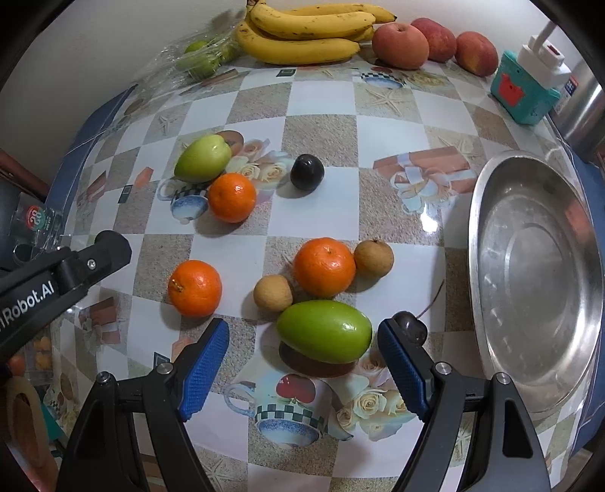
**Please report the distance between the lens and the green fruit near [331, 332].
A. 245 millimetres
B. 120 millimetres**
B

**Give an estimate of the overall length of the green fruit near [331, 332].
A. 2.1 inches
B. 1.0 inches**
A

